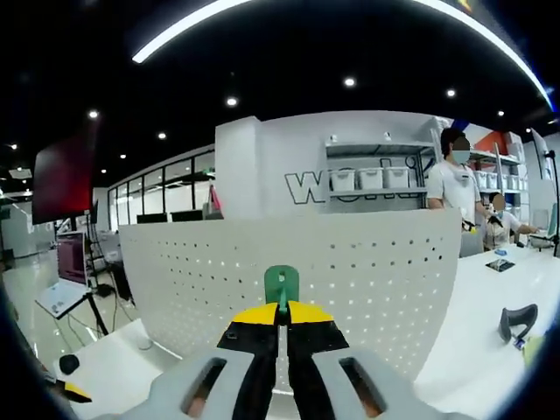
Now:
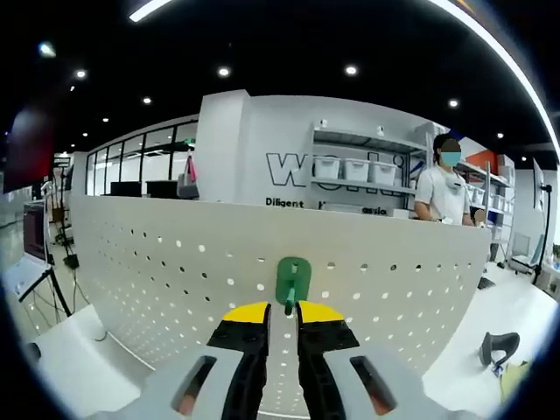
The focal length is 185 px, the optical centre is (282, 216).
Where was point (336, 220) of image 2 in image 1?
[330, 218]
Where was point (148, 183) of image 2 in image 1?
[173, 214]
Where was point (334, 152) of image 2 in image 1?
[348, 164]
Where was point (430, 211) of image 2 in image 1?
[443, 205]
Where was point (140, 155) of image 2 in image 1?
[161, 187]
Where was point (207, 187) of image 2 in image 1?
[232, 213]
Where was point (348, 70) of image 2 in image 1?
[347, 82]
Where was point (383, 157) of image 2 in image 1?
[395, 161]
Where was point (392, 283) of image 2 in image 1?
[375, 254]
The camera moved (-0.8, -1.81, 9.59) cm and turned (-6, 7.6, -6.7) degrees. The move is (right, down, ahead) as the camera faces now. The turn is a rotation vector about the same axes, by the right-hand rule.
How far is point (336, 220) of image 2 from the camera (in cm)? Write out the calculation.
In image 1: (330, 218)
Lens distortion: small
Without the rotation = (330, 218) rotated by (6, -7.6, 6.7) degrees = (305, 203)
Shift in x = 305 - 336 = -31 px
Pixels from centre = 305 - 282 = 23 px
Depth = (focal length * move right - pixels from centre * move ahead) / shift = (185 * (-0.8) - 23 * 9.59) / (-31) = (-148 - 220.57) / (-31) = -368.57 / (-31) = 11.9 cm
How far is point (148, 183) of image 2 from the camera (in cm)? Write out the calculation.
In image 1: (173, 214)
Lens distortion: too large to triangulate
Estimated depth: about 310.7 cm
